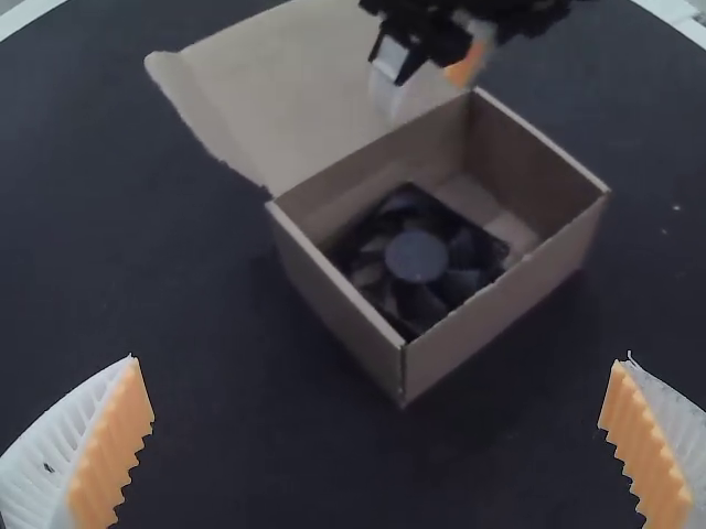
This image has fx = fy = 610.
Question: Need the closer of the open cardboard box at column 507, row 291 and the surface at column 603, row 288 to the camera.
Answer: the open cardboard box at column 507, row 291

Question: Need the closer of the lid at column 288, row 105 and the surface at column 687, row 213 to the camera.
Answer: the lid at column 288, row 105

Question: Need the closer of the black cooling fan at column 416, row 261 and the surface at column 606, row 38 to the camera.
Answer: the black cooling fan at column 416, row 261

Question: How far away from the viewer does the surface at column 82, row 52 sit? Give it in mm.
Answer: 627 mm

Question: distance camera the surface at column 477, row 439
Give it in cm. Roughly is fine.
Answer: 36 cm

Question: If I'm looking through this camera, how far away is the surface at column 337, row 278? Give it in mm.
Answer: 329 mm

